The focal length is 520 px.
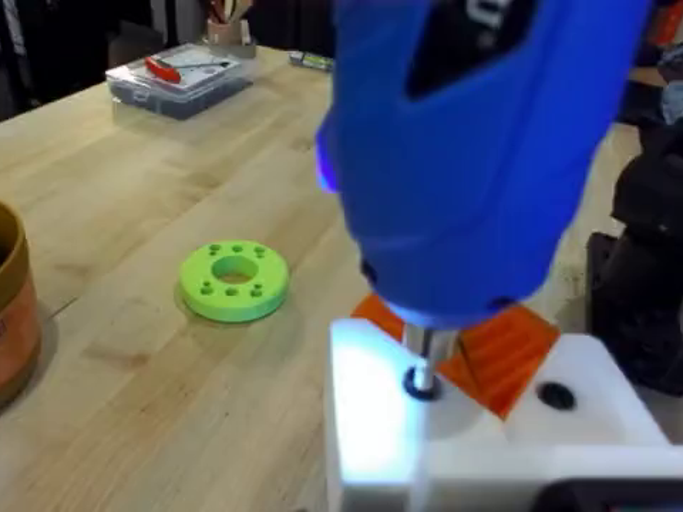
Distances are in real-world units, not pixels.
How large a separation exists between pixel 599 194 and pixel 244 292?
47.5 cm

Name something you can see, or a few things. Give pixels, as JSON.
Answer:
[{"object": "white holder", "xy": [480, 425]}]

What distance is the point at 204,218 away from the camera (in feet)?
1.675

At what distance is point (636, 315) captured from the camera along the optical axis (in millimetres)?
430

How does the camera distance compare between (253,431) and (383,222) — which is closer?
(383,222)

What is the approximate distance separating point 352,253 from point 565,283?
0.199 m

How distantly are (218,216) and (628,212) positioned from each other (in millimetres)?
353

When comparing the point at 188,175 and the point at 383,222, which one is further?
the point at 188,175

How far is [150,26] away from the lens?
2.521 m

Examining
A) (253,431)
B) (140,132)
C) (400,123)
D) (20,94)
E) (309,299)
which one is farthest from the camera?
(20,94)

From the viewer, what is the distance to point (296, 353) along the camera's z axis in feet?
1.251

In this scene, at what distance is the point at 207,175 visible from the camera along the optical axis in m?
0.580

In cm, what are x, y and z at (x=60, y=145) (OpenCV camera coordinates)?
(-33.5, -13.1, 59.7)

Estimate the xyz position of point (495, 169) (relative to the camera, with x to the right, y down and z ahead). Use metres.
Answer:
(0.021, -0.012, 0.074)

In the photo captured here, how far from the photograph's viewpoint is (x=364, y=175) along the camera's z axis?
0.269 ft

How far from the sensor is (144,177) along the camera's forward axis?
56.2 centimetres

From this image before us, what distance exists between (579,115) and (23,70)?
310.6 cm

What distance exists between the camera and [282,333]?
1.297 ft
